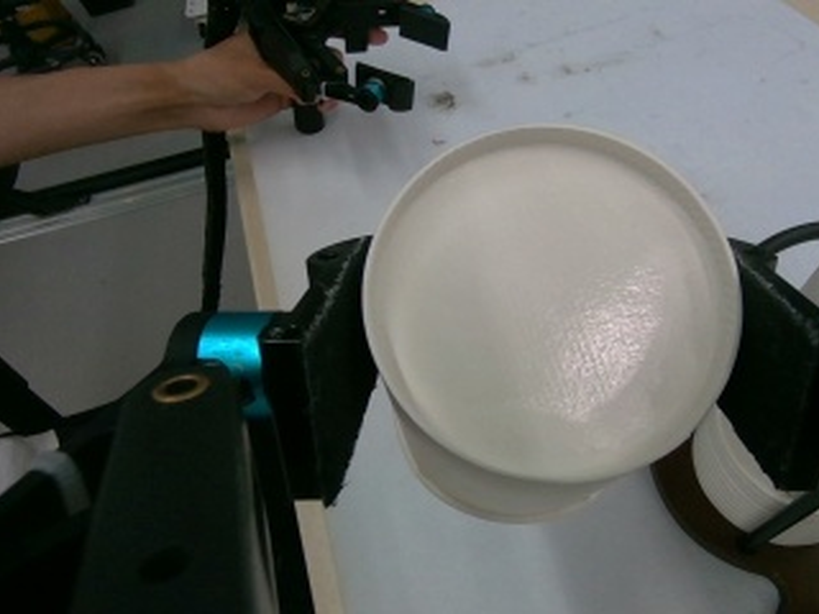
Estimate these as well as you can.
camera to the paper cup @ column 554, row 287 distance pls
97 mm
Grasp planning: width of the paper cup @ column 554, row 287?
61 mm
